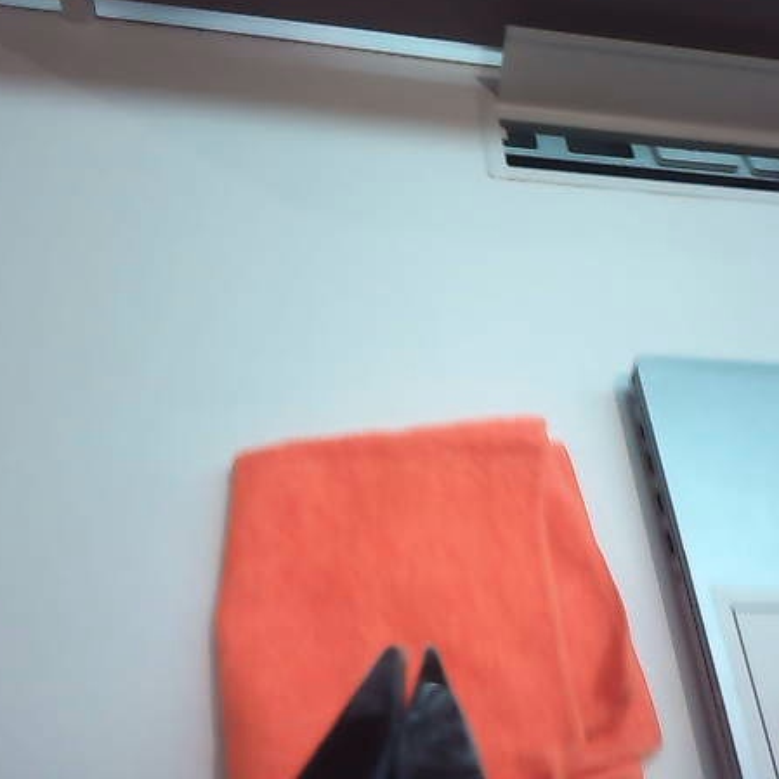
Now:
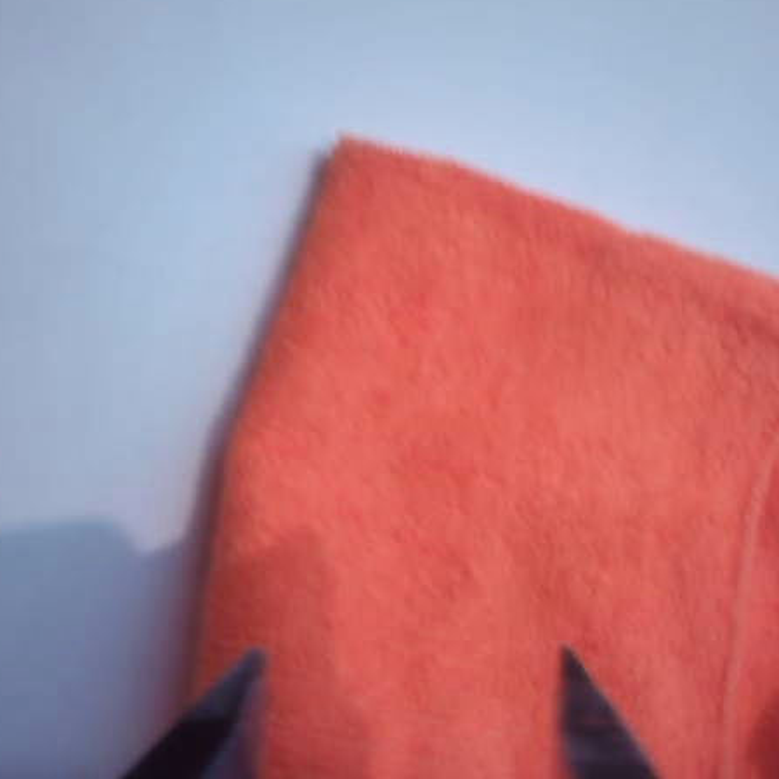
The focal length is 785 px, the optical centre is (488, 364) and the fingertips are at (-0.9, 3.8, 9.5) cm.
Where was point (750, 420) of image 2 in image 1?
[514, 498]
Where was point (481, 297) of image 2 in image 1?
[327, 498]
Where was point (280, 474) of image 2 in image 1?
[241, 624]
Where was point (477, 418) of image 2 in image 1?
[346, 560]
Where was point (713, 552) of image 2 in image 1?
[523, 582]
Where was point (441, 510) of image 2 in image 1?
[338, 614]
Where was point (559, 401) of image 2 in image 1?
[392, 533]
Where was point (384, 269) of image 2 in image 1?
[270, 506]
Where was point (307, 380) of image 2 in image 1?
[245, 576]
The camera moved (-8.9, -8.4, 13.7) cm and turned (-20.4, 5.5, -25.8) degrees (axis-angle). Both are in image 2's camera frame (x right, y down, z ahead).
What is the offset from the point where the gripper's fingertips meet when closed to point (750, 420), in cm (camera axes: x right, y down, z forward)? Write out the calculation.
Same point in image 1: (514, 498)
Lens distortion: small
Without the rotation = (514, 498) rotated by (20.4, -5.5, 25.8) degrees = (442, 206)
Disparity in x = 442 - 750 = -308 px
Pixels from centre = 442 - 488 = -46 px
Depth = (focal length · move right - pixels from centre · move ahead) / disparity = (785 · (-8.9) - (-46) · 13.7) / (-308) = (-6986.5 - (-630.2)) / (-308) = -6356.3 / (-308) = 20.6 cm
Right of the camera = (x - centre x) · depth / focal length = (750 - 488) · 20.6 / 785 = 6.9 cm
Down from the camera = (y - centre y) · depth / focal length = (420 - 364) · 20.6 / 785 = 1.5 cm
Offset = (right, down, depth) - fingertips = (6.9, 1.5, 20.6) - (-0.9, 3.8, 9.5) = (7.8, -2.3, 11.1) cm
Is that point where the fingertips would close? no
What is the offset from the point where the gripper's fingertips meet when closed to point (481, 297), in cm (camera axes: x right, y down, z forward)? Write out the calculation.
Same point in image 1: (327, 498)
Lens distortion: small
Without the rotation = (327, 498) rotated by (20.4, -5.5, 25.8) degrees = (264, 119)
Disparity in x = 264 - 481 = -217 px
Pixels from centre = 264 - 488 = -224 px
Depth = (focal length · move right - pixels from centre · move ahead) / disparity = (785 · (-8.9) - (-224) · 13.7) / (-217) = (-6986.5 - (-3068.8)) / (-217) = -3917.7 / (-217) = 18.1 cm
Right of the camera = (x - centre x) · depth / focal length = (481 - 488) · 18.1 / 785 = -0.2 cm
Down from the camera = (y - centre y) · depth / focal length = (297 - 364) · 18.1 / 785 = -1.5 cm
Offset = (right, down, depth) - fingertips = (-0.2, -1.5, 18.1) - (-0.9, 3.8, 9.5) = (0.7, -5.3, 8.6) cm
Is that point where the fingertips would close? no
